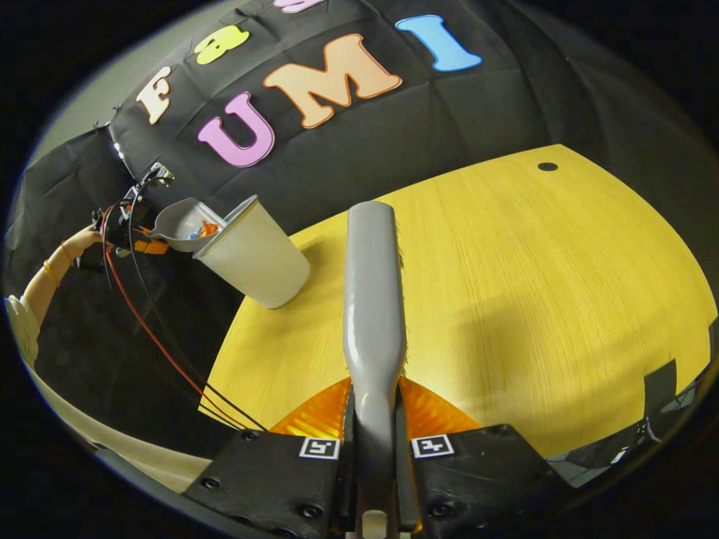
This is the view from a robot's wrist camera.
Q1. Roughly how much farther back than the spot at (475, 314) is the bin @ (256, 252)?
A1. The bin @ (256, 252) is farther by 6.4 in.

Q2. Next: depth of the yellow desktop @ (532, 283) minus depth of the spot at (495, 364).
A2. By about 1.9 in.

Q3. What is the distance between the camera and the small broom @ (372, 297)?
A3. Somewhere near 4.9 in.

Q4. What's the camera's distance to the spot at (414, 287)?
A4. I'd say 16.3 in.

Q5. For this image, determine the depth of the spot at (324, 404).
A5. Maybe 4.0 in.

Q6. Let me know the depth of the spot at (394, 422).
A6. The depth is 3.6 in.

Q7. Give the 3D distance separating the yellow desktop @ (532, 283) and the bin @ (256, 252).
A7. ~19.9 in

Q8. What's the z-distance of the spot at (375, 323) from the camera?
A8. Somewhere near 4.6 in.

